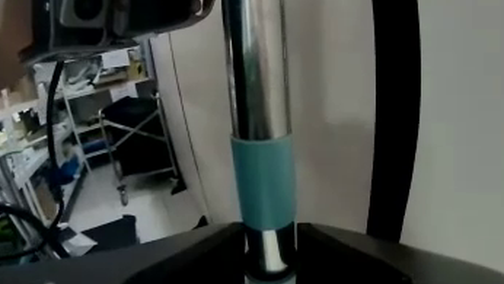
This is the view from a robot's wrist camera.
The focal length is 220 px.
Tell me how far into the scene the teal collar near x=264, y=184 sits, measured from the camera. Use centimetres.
8.5 centimetres
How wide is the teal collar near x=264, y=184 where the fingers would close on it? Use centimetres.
2.4 centimetres
